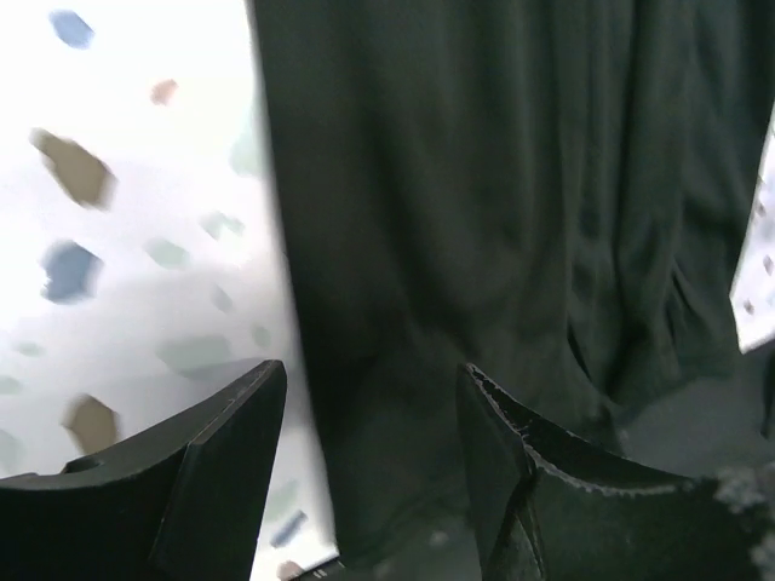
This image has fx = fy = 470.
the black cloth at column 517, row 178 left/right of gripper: right
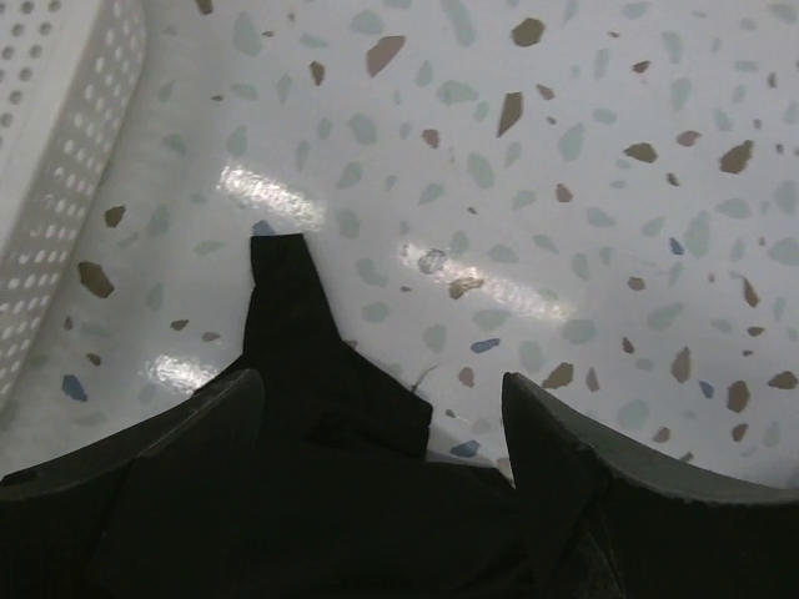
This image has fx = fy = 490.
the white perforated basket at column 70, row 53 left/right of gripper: left
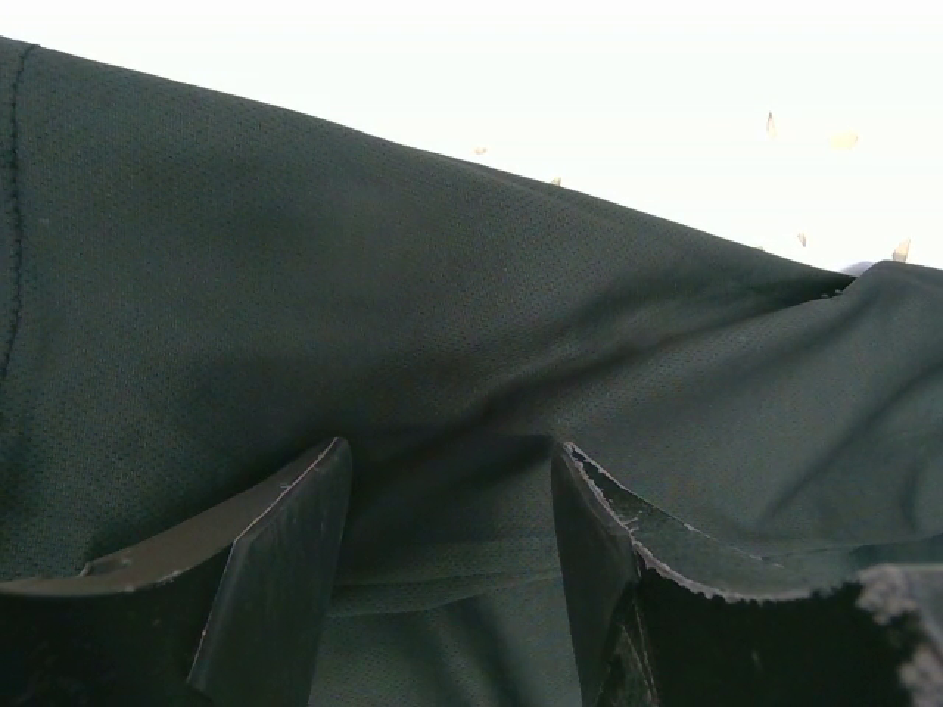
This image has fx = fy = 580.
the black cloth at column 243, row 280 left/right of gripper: left
